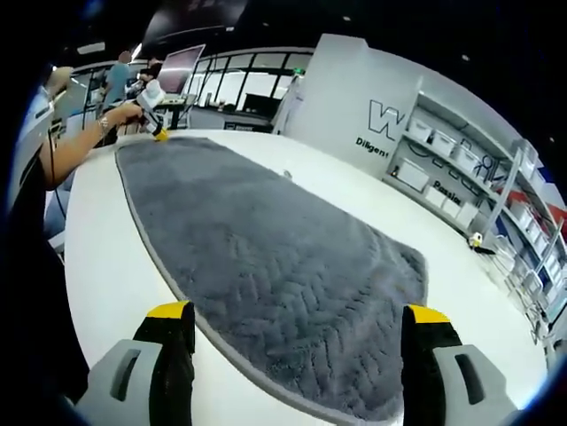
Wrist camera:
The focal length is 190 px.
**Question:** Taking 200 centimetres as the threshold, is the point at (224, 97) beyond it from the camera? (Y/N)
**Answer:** Y

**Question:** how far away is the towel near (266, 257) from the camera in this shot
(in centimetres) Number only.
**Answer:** 20.1

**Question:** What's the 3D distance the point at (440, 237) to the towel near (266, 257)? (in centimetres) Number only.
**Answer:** 67.6

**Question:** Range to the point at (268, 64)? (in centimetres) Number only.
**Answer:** 307.9

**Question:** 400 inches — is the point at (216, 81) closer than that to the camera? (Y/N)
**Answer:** Y

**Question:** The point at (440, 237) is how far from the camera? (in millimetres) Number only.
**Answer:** 542

